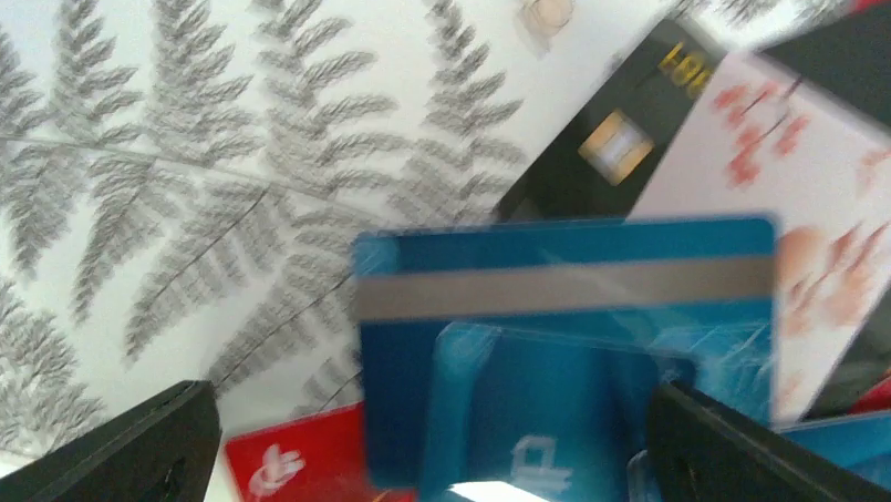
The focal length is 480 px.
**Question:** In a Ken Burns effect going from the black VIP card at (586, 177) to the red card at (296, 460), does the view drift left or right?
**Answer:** Left.

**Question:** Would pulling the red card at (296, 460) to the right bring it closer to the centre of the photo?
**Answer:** Yes.

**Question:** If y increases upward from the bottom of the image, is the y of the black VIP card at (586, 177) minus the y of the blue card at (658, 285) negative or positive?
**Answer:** Positive.

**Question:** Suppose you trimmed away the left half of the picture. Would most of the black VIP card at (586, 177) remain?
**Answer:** Yes.

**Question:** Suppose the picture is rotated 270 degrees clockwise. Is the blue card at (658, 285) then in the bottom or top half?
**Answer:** Top.

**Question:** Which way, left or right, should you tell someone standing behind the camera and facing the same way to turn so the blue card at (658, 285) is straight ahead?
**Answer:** Right.

